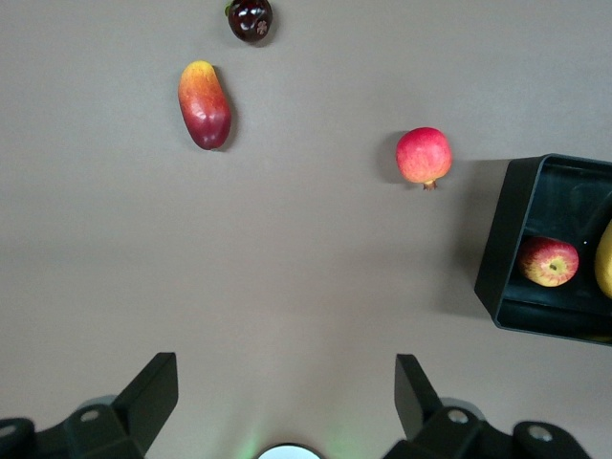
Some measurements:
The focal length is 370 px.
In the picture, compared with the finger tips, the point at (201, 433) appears lower.
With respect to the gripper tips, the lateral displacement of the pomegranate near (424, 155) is 16cm to the right.
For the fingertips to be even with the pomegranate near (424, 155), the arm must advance 34cm.
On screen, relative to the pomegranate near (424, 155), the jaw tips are lower.
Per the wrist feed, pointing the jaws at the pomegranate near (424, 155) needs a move up.
